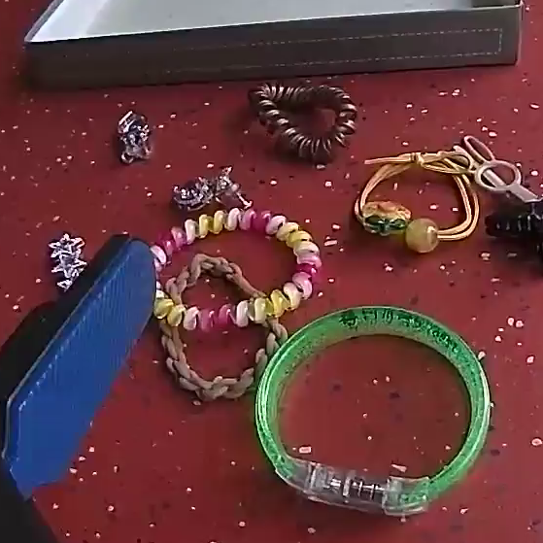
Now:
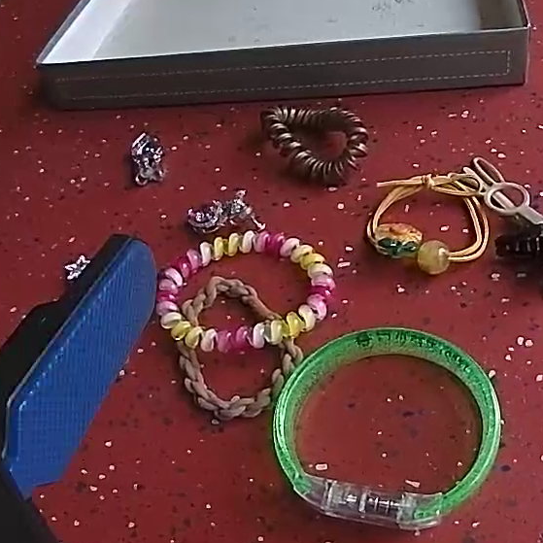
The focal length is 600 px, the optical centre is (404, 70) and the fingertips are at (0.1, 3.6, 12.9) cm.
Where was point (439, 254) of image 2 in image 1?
[428, 233]
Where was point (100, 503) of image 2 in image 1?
[79, 485]
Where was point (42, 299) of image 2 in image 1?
[37, 294]
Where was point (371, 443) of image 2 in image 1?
[356, 425]
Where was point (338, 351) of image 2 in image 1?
[323, 330]
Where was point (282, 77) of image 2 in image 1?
[270, 54]
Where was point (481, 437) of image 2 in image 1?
[469, 420]
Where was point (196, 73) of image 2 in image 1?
[184, 51]
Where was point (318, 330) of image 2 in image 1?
[303, 309]
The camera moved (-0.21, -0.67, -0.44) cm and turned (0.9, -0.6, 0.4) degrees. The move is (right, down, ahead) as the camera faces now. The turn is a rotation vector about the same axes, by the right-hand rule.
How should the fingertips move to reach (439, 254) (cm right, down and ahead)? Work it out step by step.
Same point in image 1: (428, 233)
Lens distortion: too large to triangulate
Depth ≈ 22.7 cm
Right of the camera ≈ 1.4 cm
Down from the camera ≈ 7.2 cm
From the fingertips = (right, down, depth) - fingertips = (1.4, 7.2, 22.7) - (0.1, 3.6, 12.9) = (1.3, 3.6, 9.8) cm
Between the fingers? no
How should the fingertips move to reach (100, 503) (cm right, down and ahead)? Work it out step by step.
Same point in image 1: (79, 485)
Lens distortion: too large to triangulate
Depth ≈ 14.8 cm
Right of the camera ≈ -10.6 cm
Down from the camera ≈ 15.2 cm
From the fingertips = (right, down, depth) - fingertips = (-10.6, 15.2, 14.8) - (0.1, 3.6, 12.9) = (-10.7, 11.6, 1.9) cm
Between the fingers? no
